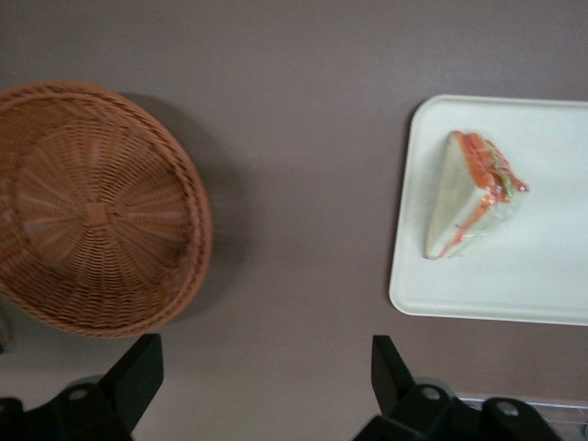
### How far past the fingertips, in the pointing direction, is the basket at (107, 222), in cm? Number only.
27.5

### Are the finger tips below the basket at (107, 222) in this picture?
yes

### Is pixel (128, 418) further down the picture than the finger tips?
yes

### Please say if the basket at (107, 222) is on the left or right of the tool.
left

